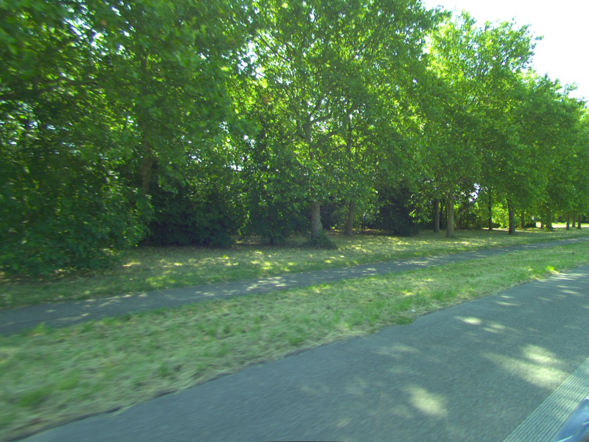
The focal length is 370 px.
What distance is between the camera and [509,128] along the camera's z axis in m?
21.5

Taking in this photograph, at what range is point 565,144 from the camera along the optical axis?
23.2m

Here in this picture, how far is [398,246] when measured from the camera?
65.9 ft

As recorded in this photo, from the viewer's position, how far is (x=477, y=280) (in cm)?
827

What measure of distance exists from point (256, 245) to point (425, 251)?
8.74m

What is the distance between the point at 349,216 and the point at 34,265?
2160 cm

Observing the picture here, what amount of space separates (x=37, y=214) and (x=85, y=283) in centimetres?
284

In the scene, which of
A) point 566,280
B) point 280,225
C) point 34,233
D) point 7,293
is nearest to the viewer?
point 7,293

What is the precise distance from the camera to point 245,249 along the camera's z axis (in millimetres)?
17903

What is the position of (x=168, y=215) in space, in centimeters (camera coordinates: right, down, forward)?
(-579, -24, 1700)

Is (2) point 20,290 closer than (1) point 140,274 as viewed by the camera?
Yes

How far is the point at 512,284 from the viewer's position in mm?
8120

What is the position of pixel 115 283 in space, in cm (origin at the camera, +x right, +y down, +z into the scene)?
(-464, 154, 961)

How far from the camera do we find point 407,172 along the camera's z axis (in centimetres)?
1592

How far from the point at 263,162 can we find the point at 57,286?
13.2 meters

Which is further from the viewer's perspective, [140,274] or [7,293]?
[140,274]

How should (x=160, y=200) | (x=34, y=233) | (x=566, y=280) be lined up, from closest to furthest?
1. (x=566, y=280)
2. (x=34, y=233)
3. (x=160, y=200)

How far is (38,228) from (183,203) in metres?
7.74

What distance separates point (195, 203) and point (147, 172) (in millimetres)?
6143

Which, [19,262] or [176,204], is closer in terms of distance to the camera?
[19,262]

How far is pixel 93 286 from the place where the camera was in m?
9.11

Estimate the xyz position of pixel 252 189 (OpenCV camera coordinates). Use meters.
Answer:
(-2.35, -1.67, 20.47)

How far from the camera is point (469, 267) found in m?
11.6
